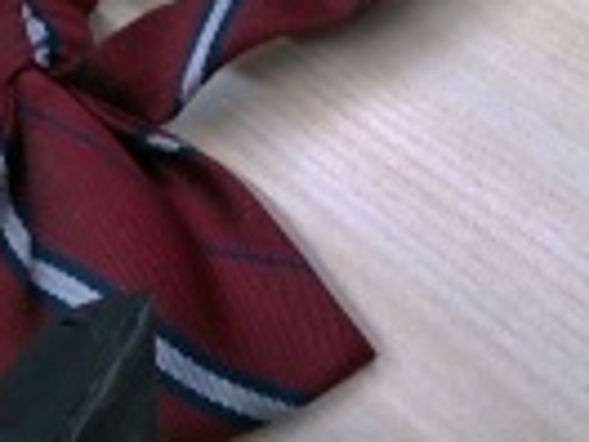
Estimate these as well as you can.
the spot at (261, 20) depth (from camera)	5.5 inches
the spot at (421, 377) z distance from camera	5.2 inches
nearer item, the spot at (466, 11) vs the spot at (95, 203)	the spot at (95, 203)
